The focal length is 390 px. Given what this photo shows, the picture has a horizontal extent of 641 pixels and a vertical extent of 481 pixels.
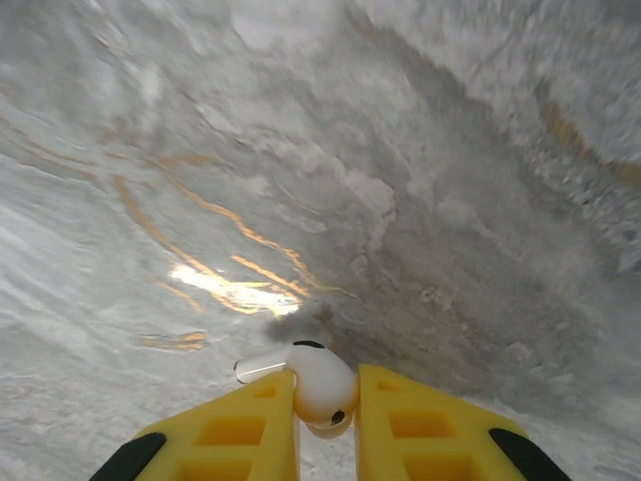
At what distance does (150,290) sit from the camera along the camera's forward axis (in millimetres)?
114

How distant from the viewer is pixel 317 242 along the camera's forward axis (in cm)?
9.6

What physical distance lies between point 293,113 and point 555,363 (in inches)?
3.27

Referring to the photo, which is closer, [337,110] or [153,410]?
[337,110]

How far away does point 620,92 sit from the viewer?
0.073m

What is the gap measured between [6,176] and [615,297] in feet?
0.536

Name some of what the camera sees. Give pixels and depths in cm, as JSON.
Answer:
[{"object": "grey marble table", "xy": [201, 150], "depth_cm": 9.8}]

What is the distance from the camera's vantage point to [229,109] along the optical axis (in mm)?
93

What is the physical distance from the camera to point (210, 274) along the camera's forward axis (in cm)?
10.7

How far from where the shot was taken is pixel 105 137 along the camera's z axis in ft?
0.340

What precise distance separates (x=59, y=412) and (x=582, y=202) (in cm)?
17.4

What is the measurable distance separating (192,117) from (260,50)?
0.023m

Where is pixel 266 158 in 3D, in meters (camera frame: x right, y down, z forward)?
(-0.013, -0.020, 0.094)

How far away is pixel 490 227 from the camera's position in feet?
0.279

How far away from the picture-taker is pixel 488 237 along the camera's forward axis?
8.6 cm

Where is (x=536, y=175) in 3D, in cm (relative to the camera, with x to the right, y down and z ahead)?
(4.4, -1.3, 8.0)

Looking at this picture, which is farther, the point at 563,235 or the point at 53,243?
the point at 53,243

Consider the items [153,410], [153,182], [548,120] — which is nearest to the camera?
[548,120]
